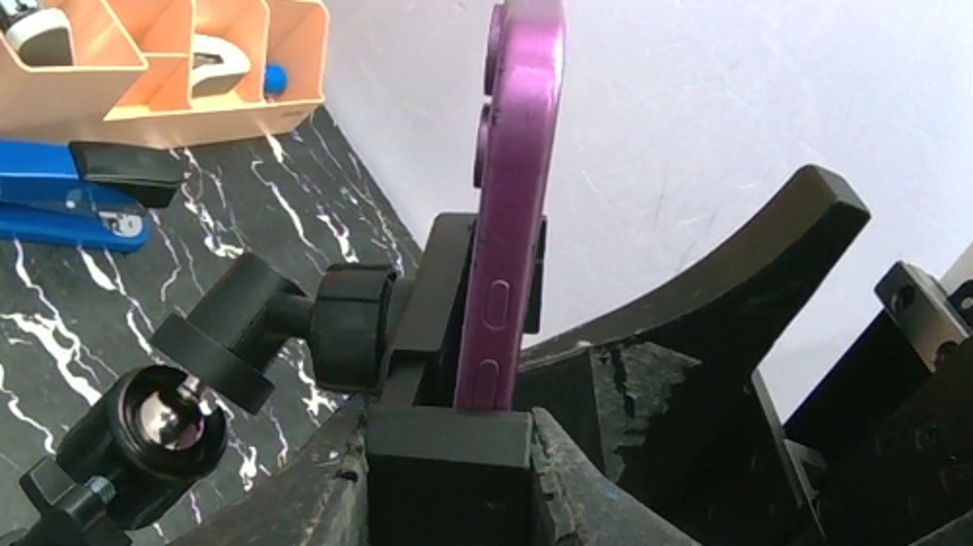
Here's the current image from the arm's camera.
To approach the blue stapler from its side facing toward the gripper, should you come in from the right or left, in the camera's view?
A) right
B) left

A

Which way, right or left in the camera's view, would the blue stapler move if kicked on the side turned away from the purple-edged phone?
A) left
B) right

B

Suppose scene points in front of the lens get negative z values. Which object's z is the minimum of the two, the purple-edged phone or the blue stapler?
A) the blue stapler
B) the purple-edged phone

A

